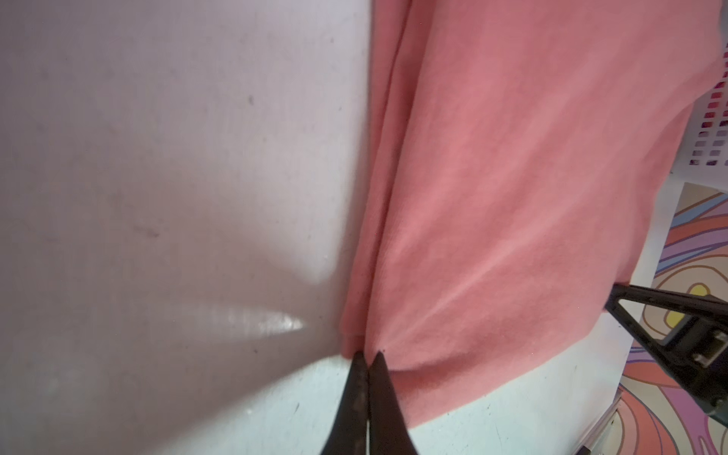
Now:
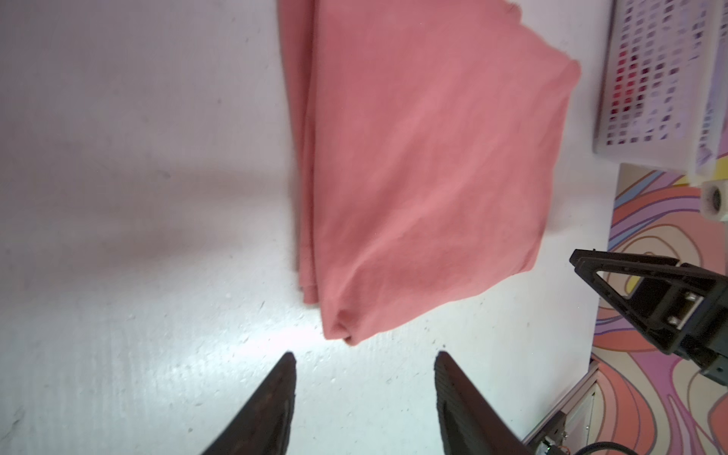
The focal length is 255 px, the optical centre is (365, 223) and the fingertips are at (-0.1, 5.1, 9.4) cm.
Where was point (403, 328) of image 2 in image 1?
[466, 405]
